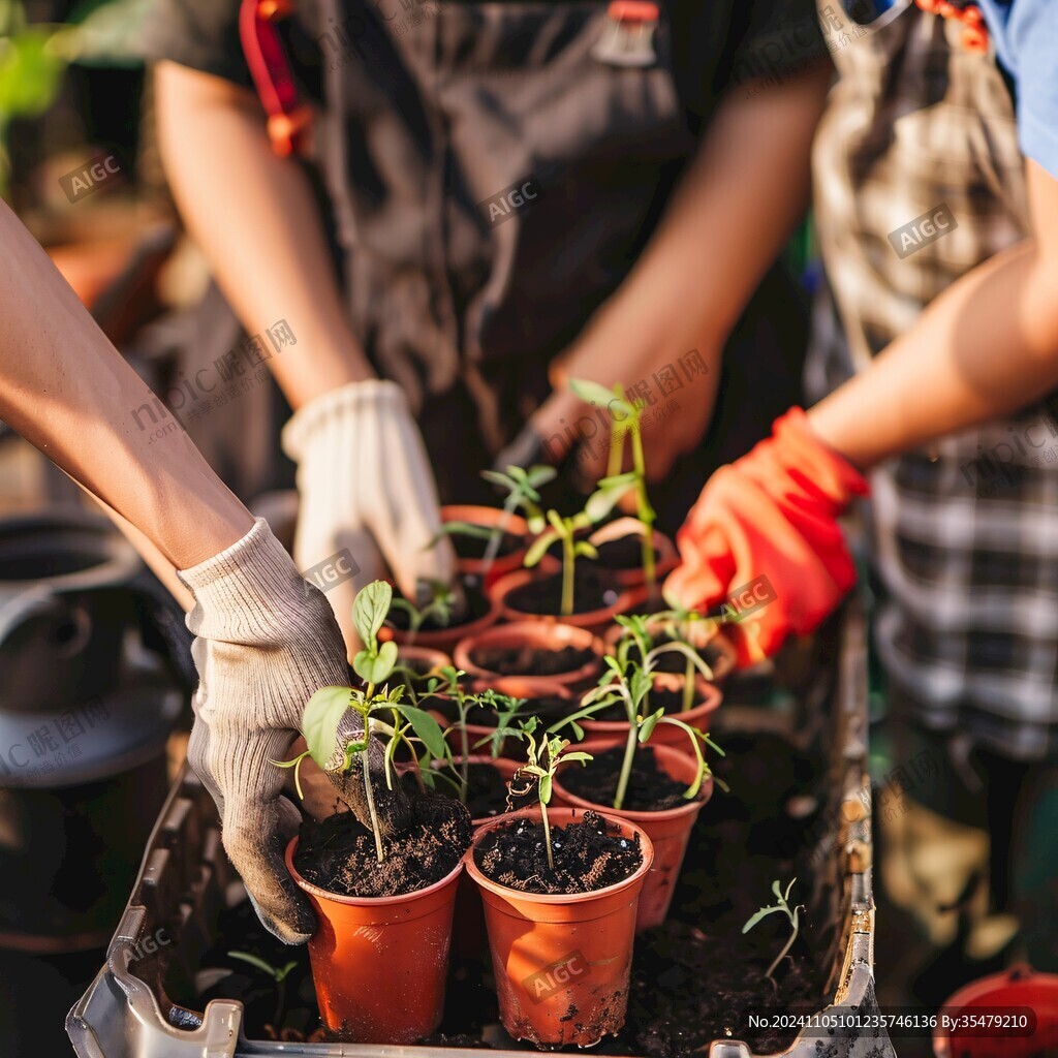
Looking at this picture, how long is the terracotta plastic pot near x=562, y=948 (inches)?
Approximately 4.0 in.
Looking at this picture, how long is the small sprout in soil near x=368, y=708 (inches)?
Approximately 4.7 in.
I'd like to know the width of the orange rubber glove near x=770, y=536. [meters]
About 0.100 m across.
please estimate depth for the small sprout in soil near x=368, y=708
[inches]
Maybe 27.6 in.
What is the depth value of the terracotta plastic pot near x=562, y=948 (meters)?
Approximately 0.702 m.
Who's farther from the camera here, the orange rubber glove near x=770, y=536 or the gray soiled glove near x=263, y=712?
The orange rubber glove is the more distant one.
